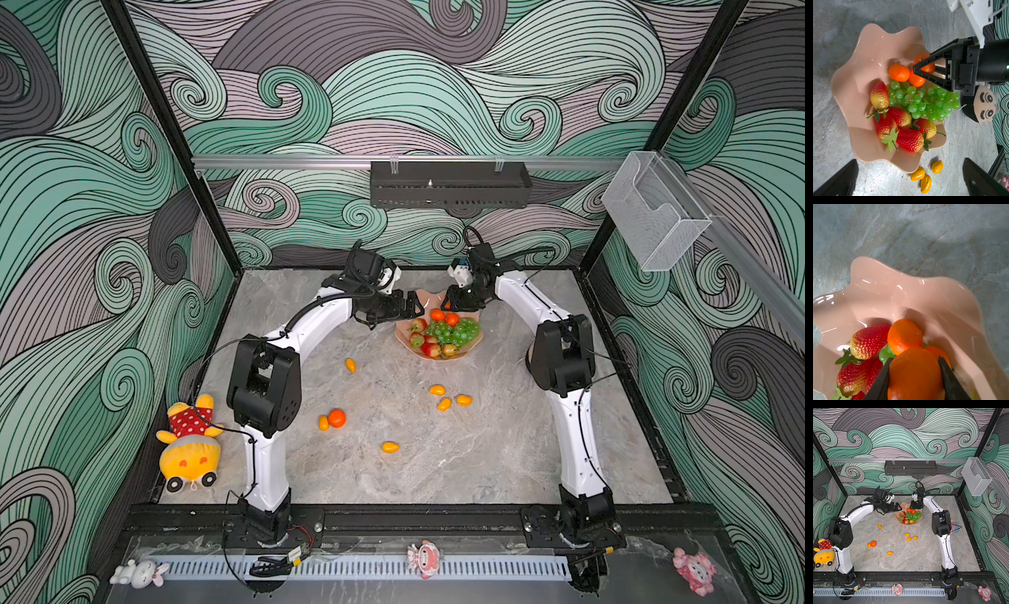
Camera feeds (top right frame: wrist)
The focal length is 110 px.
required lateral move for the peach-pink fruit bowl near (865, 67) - left
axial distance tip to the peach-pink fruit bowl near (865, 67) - 0.135 meters
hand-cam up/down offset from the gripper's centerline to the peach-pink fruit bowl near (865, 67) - up by 0.048 meters
